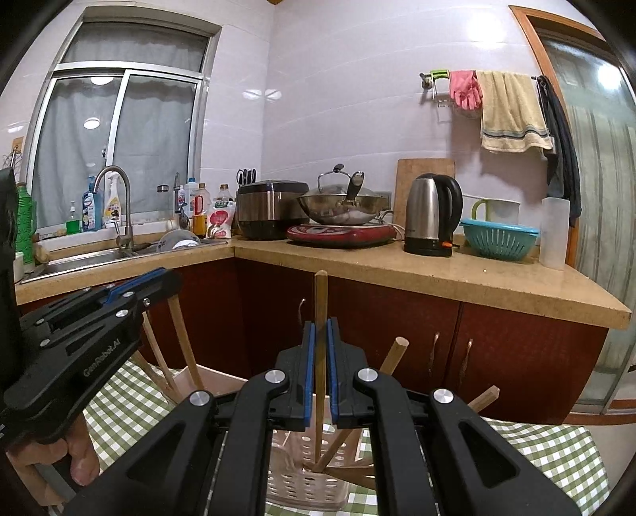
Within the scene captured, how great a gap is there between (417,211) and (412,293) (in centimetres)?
28.8

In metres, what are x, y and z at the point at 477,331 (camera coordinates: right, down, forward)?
(0.310, 0.126, 0.396)

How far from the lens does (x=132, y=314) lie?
93 millimetres

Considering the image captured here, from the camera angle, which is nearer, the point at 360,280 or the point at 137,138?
the point at 360,280

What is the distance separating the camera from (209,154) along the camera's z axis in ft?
4.048

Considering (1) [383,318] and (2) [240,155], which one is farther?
(2) [240,155]

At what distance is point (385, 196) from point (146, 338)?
109.5 cm

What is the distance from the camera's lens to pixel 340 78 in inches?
41.40

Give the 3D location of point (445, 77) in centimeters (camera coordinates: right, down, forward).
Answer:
(52.6, -80.1, 68.3)

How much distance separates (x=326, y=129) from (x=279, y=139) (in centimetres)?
38.6

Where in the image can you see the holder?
(306, 484)

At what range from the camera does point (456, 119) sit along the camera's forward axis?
77.0 cm

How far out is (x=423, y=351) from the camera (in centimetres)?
47.7

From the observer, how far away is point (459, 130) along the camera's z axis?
779mm

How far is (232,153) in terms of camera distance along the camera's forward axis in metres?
1.358

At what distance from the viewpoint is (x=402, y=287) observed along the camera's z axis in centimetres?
47.3

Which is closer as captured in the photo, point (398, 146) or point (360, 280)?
point (360, 280)

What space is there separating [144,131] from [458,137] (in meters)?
1.699
